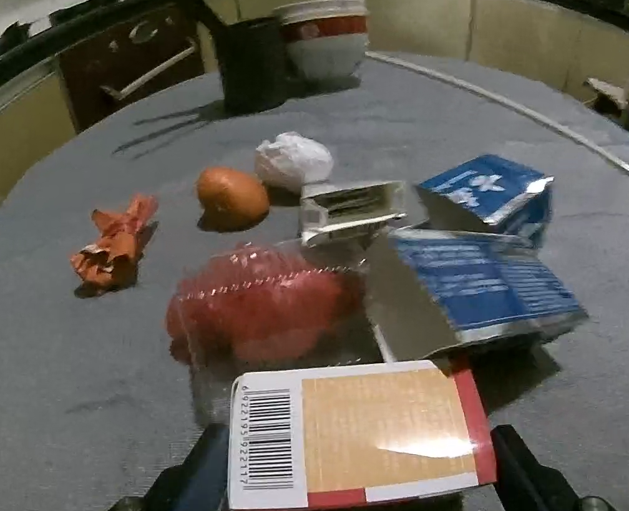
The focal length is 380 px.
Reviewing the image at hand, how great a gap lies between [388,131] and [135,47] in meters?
0.69

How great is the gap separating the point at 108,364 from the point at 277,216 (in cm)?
14.1

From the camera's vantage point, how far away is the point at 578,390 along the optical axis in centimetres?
14.5

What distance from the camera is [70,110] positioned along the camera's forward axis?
0.55 meters

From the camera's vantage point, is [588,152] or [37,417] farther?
[588,152]

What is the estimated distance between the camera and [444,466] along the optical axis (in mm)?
90

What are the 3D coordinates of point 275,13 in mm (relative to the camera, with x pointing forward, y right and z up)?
(376, -52, 281)

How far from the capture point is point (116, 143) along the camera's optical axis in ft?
1.31

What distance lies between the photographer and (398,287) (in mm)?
130

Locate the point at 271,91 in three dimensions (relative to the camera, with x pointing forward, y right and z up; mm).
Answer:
(392, -50, 181)

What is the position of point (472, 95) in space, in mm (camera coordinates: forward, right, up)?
(421, 186, 207)

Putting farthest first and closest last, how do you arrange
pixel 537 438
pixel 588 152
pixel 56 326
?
pixel 588 152
pixel 56 326
pixel 537 438

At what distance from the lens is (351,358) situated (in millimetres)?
149

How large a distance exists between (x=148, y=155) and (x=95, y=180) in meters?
0.06

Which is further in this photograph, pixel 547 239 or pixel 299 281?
pixel 547 239

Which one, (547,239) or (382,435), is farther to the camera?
(547,239)

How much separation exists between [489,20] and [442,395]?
146.4cm

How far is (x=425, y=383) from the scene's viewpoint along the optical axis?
111mm

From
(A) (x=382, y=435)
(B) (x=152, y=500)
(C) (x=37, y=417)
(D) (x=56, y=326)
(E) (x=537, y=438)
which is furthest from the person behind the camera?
(D) (x=56, y=326)

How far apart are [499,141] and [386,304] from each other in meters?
0.28

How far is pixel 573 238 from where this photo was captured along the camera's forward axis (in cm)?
22.5

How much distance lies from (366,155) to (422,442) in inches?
9.90

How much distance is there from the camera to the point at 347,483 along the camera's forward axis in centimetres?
9.0
